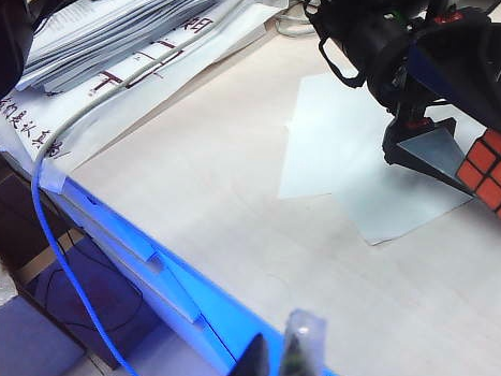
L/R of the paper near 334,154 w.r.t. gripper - right
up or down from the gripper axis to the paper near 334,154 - down
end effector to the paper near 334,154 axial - 0.346 meters
